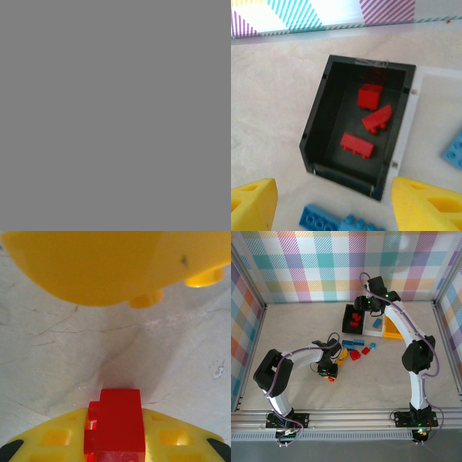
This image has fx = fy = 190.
distance from camera to the black bin at (318,126)?
=> Relative to the camera, the black bin at (318,126) sits at a depth of 27.7 cm.
The table at (241,106) closer than the white bin at (429,121)?
=> no
Which is further off, the spot at pixel (407,141) or the spot at pixel (278,160)?
=> Seen from the camera, of the spot at pixel (407,141) and the spot at pixel (278,160) the further one is the spot at pixel (278,160).
How far is the spot at pixel (326,218) from the white bin at (429,121)?
=> The estimated distance from the white bin at (429,121) to the spot at pixel (326,218) is 21.4 cm.
Work out how far the table at (241,106) is from the black bin at (318,126).
=> A string stretched from the table at (241,106) to the black bin at (318,126) would measure 23.3 cm.
From this vantage point, how far off is the spot at pixel (326,218)?
=> The distance between the lens and the spot at pixel (326,218) is 28.3 cm.
the depth at the spot at pixel (282,217)?
=> The depth of the spot at pixel (282,217) is 32.4 cm.
For this image, determine the depth of the spot at pixel (268,18).
=> From the viewpoint of this photo, the spot at pixel (268,18) is 38.8 cm away.
